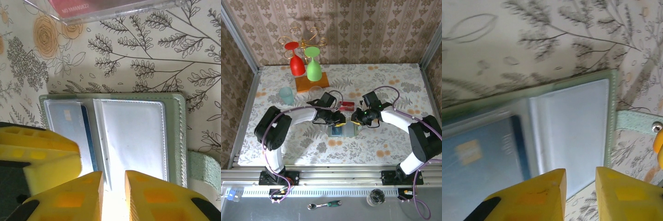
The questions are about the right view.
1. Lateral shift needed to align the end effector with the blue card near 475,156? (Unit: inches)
left 2.0
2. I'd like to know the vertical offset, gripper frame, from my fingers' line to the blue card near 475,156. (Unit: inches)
up 0.6
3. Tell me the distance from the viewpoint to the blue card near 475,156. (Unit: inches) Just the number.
3.3
